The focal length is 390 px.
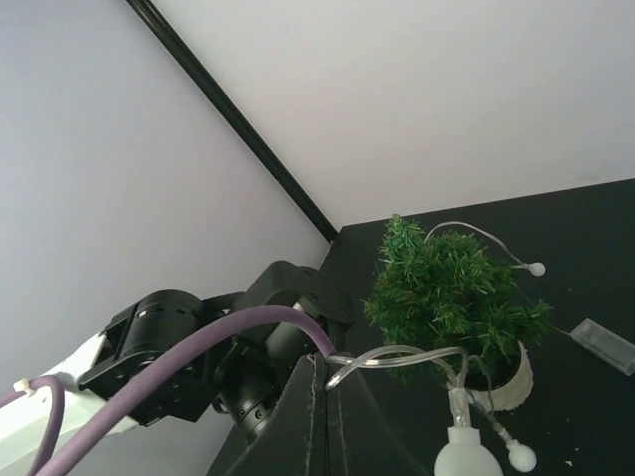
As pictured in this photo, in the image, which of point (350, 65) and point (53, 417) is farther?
point (350, 65)

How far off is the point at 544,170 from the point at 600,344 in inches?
13.58

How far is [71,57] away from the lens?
717 mm

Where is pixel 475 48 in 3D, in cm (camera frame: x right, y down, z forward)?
(24.8, -29.8, 61.3)

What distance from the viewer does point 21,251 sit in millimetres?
631

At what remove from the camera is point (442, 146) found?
77.4 cm

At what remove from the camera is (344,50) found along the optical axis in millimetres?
713

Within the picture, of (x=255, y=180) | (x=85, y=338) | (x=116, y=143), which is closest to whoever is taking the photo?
(x=85, y=338)

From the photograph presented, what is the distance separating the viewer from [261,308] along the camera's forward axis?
168 mm

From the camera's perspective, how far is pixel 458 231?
81.6 cm

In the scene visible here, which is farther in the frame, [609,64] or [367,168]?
[367,168]

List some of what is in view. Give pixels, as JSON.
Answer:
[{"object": "clear wire", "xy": [350, 363]}]

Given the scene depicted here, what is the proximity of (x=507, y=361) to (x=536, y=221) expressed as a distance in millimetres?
328

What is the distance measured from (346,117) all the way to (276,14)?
0.774ft

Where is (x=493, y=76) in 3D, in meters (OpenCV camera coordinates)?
(0.285, -0.262, 0.633)

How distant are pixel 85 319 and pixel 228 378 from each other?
1.770 feet

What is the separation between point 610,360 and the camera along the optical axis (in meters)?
0.479

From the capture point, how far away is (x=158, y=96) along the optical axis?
0.831 metres
